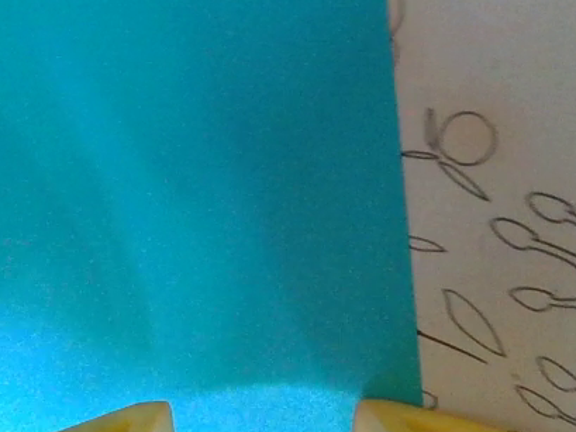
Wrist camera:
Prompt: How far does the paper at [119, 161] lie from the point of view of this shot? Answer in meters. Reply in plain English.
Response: The range from the camera to the paper at [119, 161] is 0.096 m.

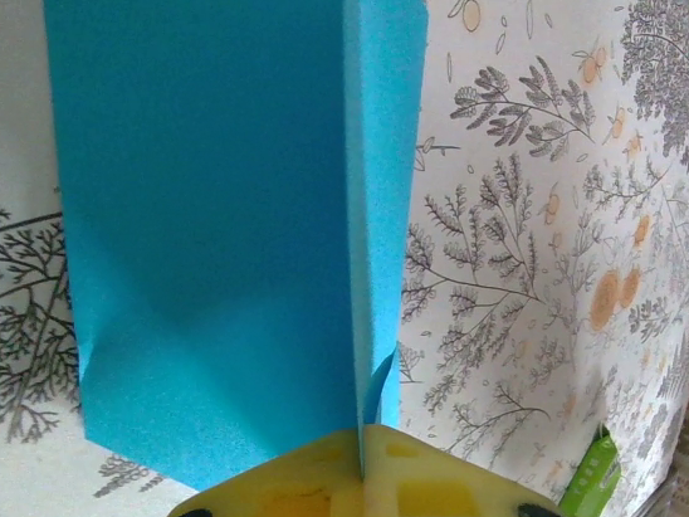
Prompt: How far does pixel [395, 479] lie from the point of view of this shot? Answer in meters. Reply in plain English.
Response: The range from the camera to pixel [395, 479] is 0.070 m.

